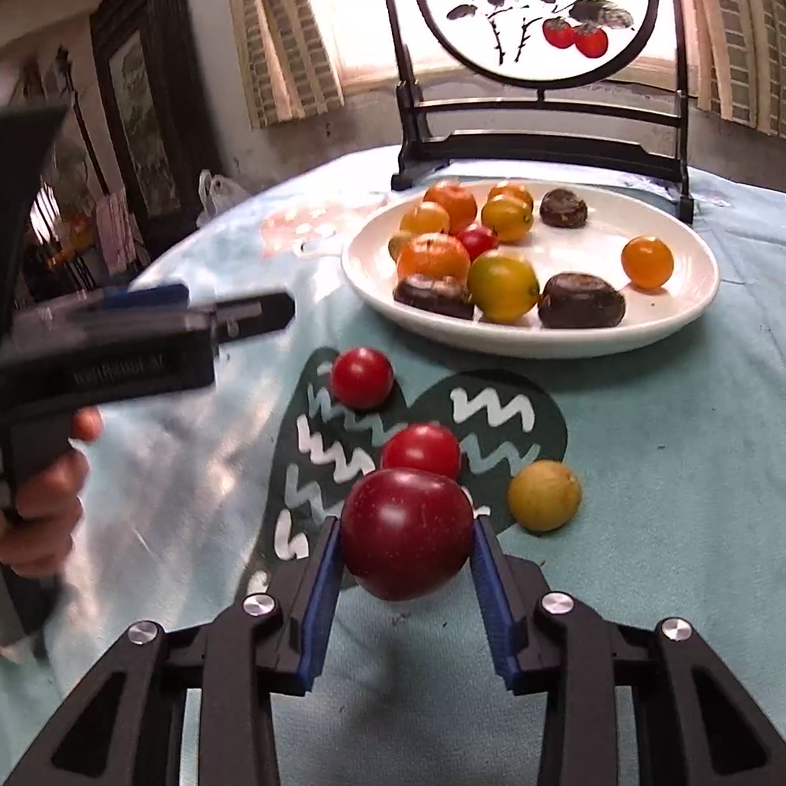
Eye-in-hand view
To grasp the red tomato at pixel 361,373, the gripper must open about 3cm.
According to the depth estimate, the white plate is 27cm from the camera.
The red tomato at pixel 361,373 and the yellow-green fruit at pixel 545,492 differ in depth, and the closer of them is the yellow-green fruit.
